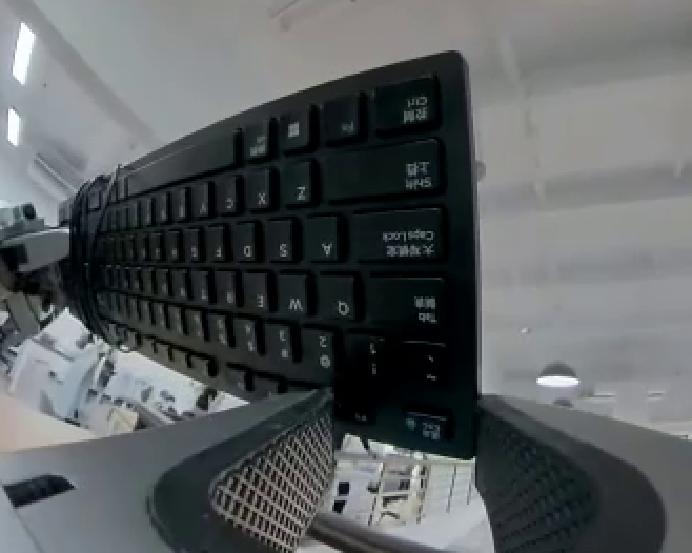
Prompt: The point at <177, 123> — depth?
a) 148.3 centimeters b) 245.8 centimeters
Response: a

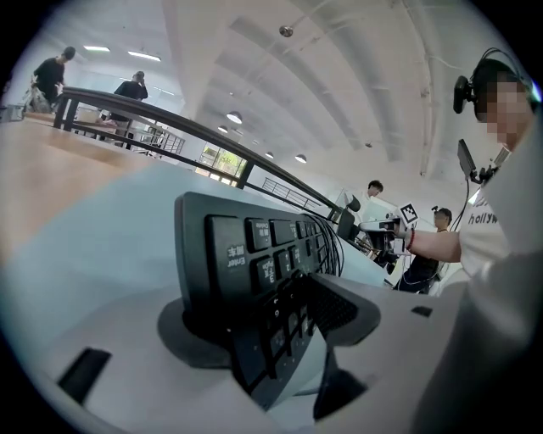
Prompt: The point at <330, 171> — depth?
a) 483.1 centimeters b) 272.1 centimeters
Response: a

